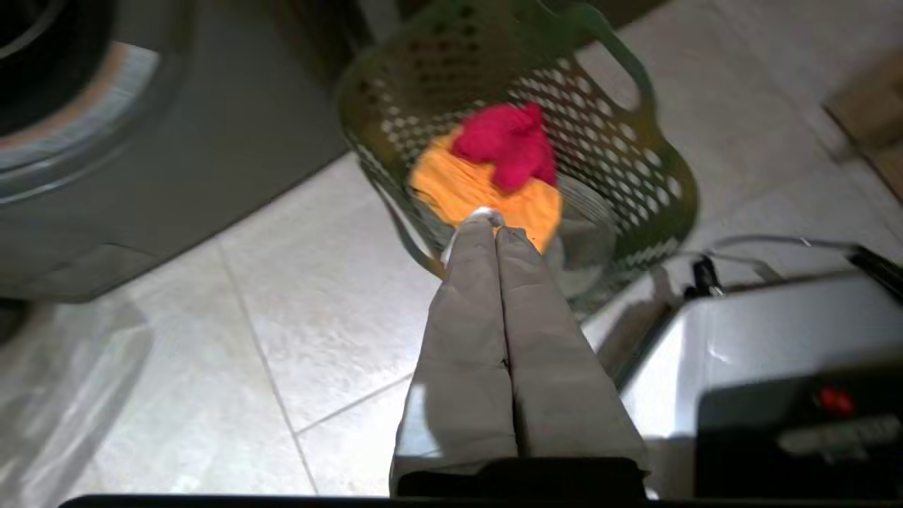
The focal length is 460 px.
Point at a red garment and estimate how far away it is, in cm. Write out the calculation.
Position in the image: (503, 138)
Opposite edges: (456, 155), (548, 141)
Size in pixels = sqrt((548 - 456)^2 + (155 - 141)^2) = 93 px
Real size ≈ 13.2 cm
Depth = focal length * real size / size in pixels = 460 * 13.2 / 93 = 65.3 cm
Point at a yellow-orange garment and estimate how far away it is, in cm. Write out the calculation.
Position in the image: (453, 185)
Opposite edges: (418, 162), (553, 233)
Size in pixels = sqrt((553 - 418)^2 + (233 - 162)^2) = 153 px
Real size ≈ 22.7 cm
Depth = focal length * real size / size in pixels = 460 * 22.7 / 153 = 68.2 cm
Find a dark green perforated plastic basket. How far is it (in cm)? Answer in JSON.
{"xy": [481, 53], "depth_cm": 61.6}
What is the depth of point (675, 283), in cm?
72.5
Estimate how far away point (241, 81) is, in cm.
55.0
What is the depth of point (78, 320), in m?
0.812
